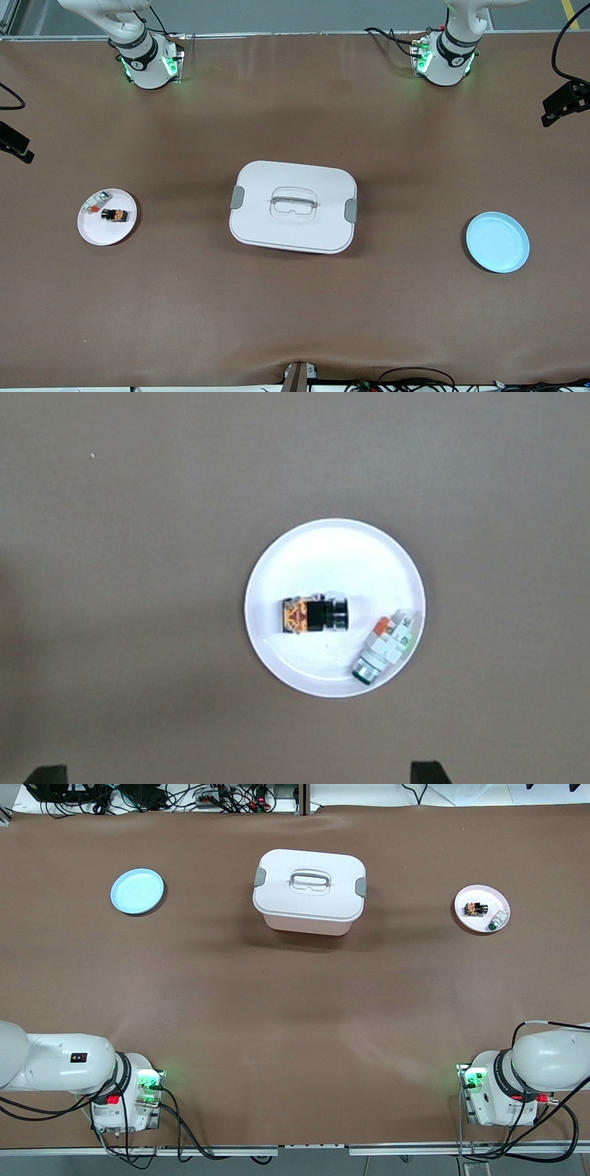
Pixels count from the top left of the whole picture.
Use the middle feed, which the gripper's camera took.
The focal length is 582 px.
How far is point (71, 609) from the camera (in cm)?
61.5
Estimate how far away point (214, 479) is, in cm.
60.5
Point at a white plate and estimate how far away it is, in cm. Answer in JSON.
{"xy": [334, 551], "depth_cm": 60.4}
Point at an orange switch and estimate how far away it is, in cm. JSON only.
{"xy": [312, 614], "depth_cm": 58.2}
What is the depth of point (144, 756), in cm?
62.2
